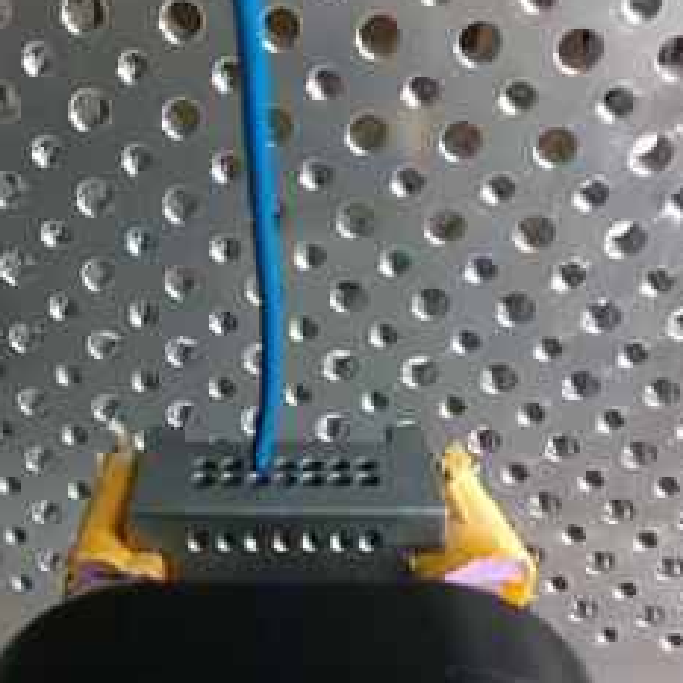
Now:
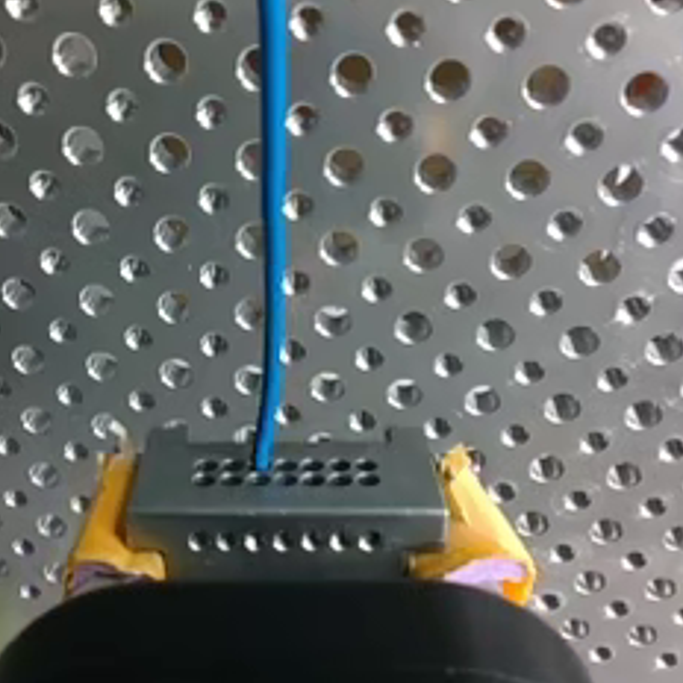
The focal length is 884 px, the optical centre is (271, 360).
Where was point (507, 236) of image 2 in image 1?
[443, 200]
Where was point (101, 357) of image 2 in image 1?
[26, 328]
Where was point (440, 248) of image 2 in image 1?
[375, 213]
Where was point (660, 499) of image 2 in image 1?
[599, 471]
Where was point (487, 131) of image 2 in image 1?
[421, 89]
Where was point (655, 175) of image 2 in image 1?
[591, 136]
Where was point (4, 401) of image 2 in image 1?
out of view
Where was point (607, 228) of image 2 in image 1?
[544, 191]
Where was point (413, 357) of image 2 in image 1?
[350, 327]
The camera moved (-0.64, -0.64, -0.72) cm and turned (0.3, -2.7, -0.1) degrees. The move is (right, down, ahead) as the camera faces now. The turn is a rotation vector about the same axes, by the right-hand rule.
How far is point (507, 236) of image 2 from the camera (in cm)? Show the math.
Match in image 1: (443, 200)
Lens distortion: small
Corrected for the turn = (443, 200) rotated by (-0.3, 2.7, 0.1) degrees = (487, 203)
Disparity in y = 203 − 236 = -33 px
Pixels from centre = 203 − 360 = -157 px
Depth = (focal length × move down − pixels from centre × move ahead) ÷ disparity = (884 × (-0.64) − (-157) × (-0.72)) ÷ (-33) = (-565.76 − 113.04) ÷ (-33) = -678.8 ÷ (-33) = 20.6 cm
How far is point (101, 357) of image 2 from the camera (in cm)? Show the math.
Match in image 1: (26, 328)
Lens distortion: small
Corrected for the turn = (26, 328) rotated by (-0.3, 2.7, 0.1) degrees = (70, 333)
Disparity in x = 70 − 101 = -31 px
Pixels from centre = 70 − 271 = -201 px
Depth = (focal length × move right − pixels from centre × move ahead) ÷ disparity = (884 × (-0.64) − (-201) × (-0.72)) ÷ (-31) = (-565.76 − 144.72) ÷ (-31) = -710.48 ÷ (-31) = 22.9 cm
